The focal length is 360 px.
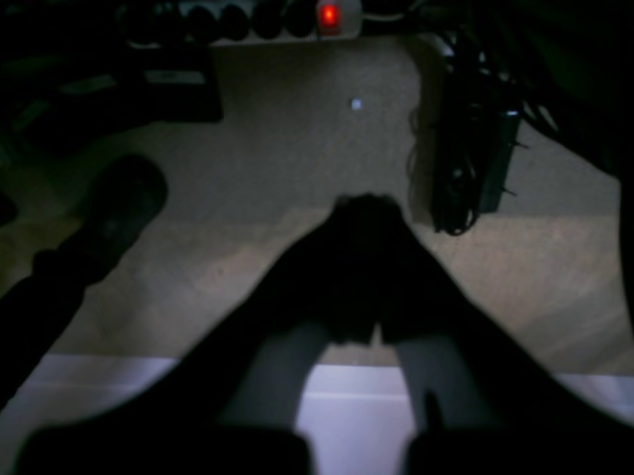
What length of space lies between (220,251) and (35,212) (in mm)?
420

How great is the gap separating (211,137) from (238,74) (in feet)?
0.435

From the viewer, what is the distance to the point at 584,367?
3.208 ft

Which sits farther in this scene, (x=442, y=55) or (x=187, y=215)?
(x=187, y=215)

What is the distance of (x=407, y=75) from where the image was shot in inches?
22.85

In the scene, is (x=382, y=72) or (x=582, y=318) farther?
(x=582, y=318)

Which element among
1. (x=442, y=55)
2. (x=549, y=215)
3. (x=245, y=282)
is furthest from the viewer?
(x=245, y=282)

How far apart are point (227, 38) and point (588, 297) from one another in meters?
0.957

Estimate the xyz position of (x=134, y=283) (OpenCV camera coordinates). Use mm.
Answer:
(-461, 118, 971)

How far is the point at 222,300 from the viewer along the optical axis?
0.961 metres

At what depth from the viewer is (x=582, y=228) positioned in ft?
2.366

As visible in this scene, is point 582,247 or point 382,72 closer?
point 382,72

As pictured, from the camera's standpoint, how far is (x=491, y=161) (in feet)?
1.906

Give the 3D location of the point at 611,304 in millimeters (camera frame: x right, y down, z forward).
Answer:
(751, 171, 830)

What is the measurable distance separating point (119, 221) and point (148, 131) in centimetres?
18.7

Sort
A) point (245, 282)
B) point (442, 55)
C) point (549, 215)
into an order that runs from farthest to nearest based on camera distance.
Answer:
1. point (245, 282)
2. point (549, 215)
3. point (442, 55)

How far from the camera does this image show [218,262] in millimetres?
885

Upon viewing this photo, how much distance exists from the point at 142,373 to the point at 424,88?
44.01 inches

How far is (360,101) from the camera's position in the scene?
616mm

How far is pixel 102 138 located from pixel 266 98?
0.345m

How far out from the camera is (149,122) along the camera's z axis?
0.676 m

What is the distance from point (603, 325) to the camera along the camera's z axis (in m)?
0.874

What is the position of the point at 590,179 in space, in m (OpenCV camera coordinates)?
(0.546, -0.116, 0.659)
